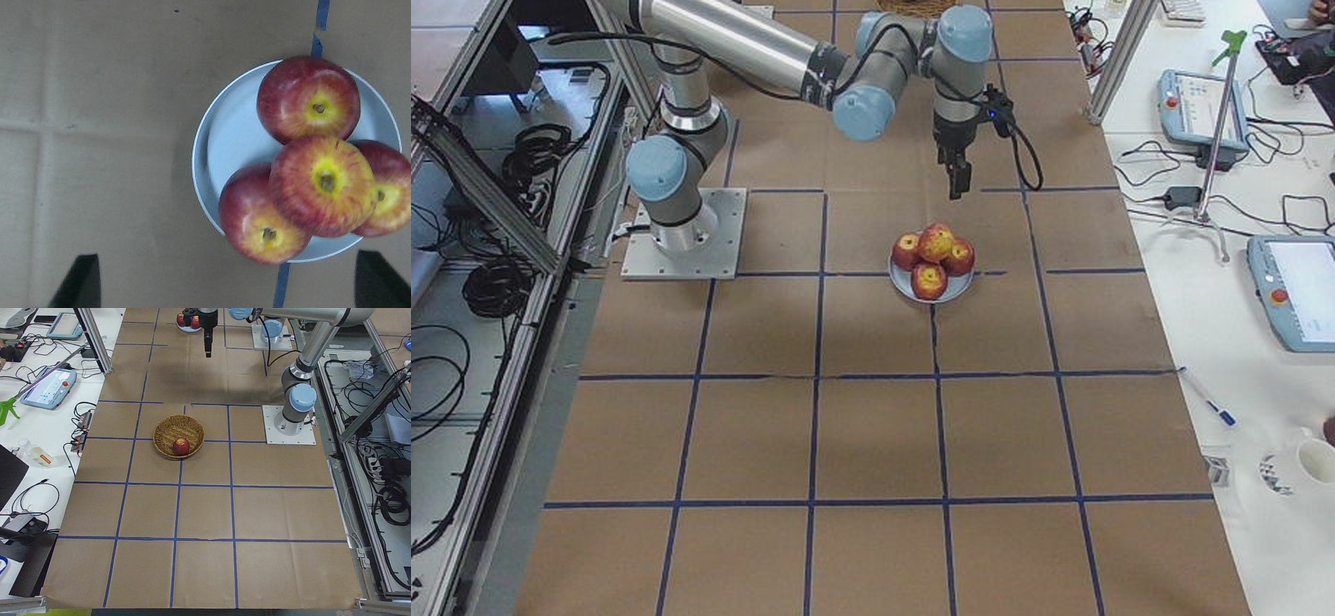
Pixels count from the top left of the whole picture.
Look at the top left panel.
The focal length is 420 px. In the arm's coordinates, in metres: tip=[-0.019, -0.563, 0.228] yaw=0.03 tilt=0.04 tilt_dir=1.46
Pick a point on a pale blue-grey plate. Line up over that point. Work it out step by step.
Pale blue-grey plate: at (234, 139)
Spot straight below the gripper: (208, 161)
Gap right in the image: about 0.024 m
Gap up in the image: about 0.019 m
Image right, in the arm's axes = (cos(yaw), sin(yaw)) = (cos(0.03), sin(0.03)) = (1.000, 0.030)
Image up, in the arm's axes = (-sin(yaw), cos(yaw)) = (-0.030, 1.000)
Move = gap right * image right + gap up * image up = 0.024 * (1.000, 0.030) + 0.019 * (-0.030, 1.000) = (0.023, 0.020) m
Goal = tip + move = (-0.019, -0.563) + (0.023, 0.020) = (0.004, -0.543) m
Distance to move = sqrt(0.023^2 + 0.020^2) = 0.030 m
Lined up before moving (within 0.02 m)? 0.030 >= 0.02, so no
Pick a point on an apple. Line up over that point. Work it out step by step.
Apple: at (321, 185)
Spot straight below the gripper: (208, 161)
Gap right in the image: about 0.071 m
Gap up in the image: about 0.001 m
Image right, in the arm's axes = (cos(yaw), sin(yaw)) = (cos(0.03), sin(0.03)) = (1.000, 0.030)
Image up, in the arm's axes = (-sin(yaw), cos(yaw)) = (-0.030, 1.000)
Move = gap right * image right + gap up * image up = 0.071 * (1.000, 0.030) + 0.001 * (-0.030, 1.000) = (0.071, 0.003) m
Goal = tip + move = (-0.019, -0.563) + (0.071, 0.003) = (0.052, -0.560) m
Distance to move = sqrt(0.071^2 + 0.003^2) = 0.071 m
Lined up before moving (within 0.02 m)? 0.071 >= 0.02, so no
